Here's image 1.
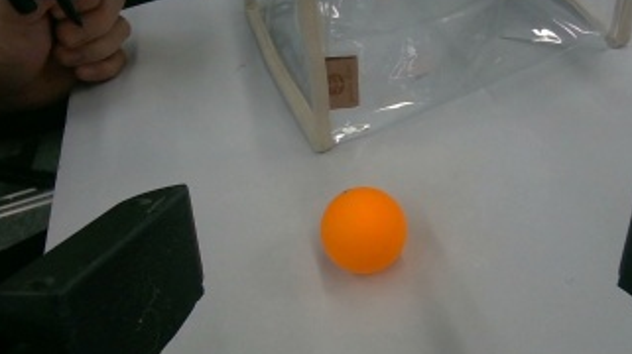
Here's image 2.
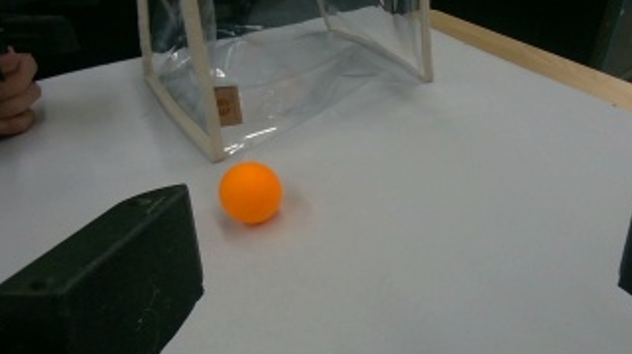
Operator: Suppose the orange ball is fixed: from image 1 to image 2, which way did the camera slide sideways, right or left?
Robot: right
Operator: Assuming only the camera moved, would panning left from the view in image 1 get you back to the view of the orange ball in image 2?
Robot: no
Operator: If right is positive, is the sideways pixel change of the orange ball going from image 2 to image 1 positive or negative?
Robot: positive
